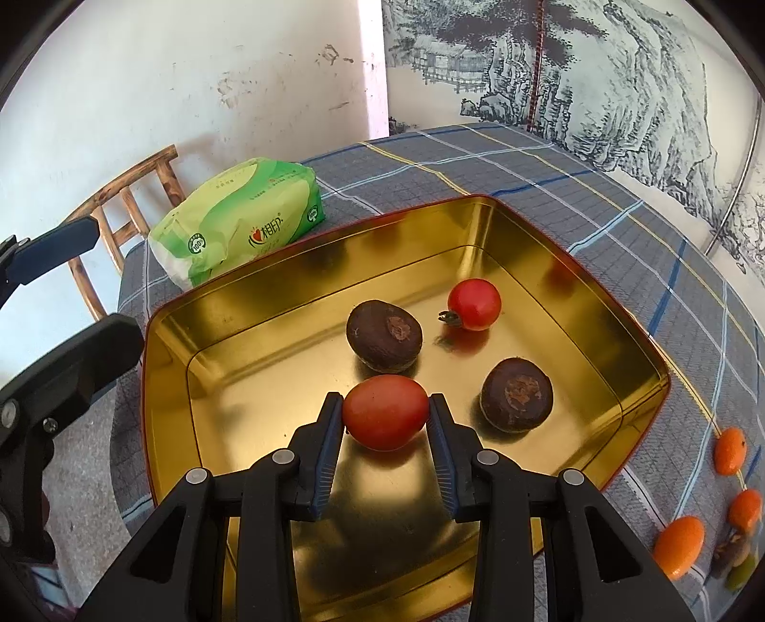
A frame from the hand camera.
(1) Cutting the photo along a vertical line between the dark brown fruit at (516, 394) and the red tomato at (386, 409), which half, left or right, would the dark brown fruit at (516, 394) end up in?
Options: left | right
Solution: right
(2) If we want the red tomato at (386, 409) and the dark brown fruit at (516, 394) less likely to touch, which way should the red tomato at (386, 409) be nudged sideways in the picture, right or left?
Options: right | left
Solution: left
